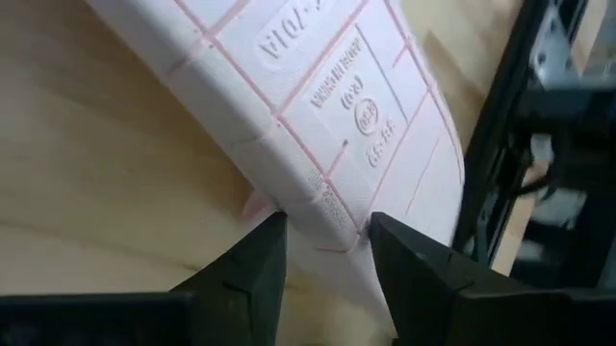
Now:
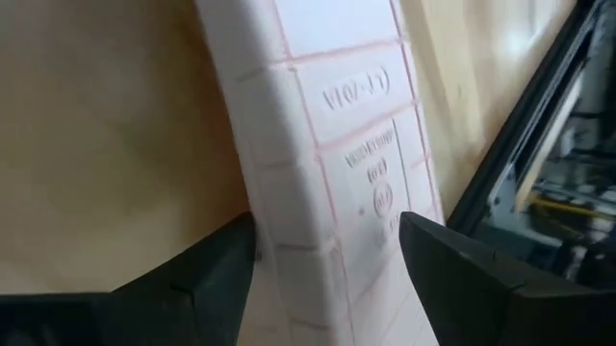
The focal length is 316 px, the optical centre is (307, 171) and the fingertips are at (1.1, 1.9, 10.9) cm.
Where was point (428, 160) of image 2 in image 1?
[412, 45]
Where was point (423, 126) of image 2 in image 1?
[396, 9]
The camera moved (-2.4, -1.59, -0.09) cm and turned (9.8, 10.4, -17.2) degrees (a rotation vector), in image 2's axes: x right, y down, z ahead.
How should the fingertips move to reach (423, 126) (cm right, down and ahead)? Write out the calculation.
Match in image 1: (396, 9)
Lens distortion: small
With the camera's turn undone = (396, 9) rotated by (-9.8, -10.4, 17.2) degrees = (365, 98)
Disparity in x = 365 - 423 = -58 px
Pixels from centre = 365 - 307 = 58 px
Depth = (focal length * move right - pixels from centre * move ahead) / disparity = (316 * (-2.4) - 58 * (-0.09)) / (-58) = (-758.4 - (-5.22)) / (-58) = -753.18 / (-58) = 13.0 cm
Right of the camera = (x - centre x) * depth / focal length = (423 - 307) * 13.0 / 316 = 4.8 cm
Down from the camera = (y - centre y) * depth / focal length = (126 - 171) * 13.0 / 316 = -1.9 cm
Offset = (right, down, depth) - fingertips = (4.8, -1.9, 13.0) - (1.1, 1.9, 10.9) = (3.7, -3.8, 2.1) cm
Is that point where the fingertips would close? no
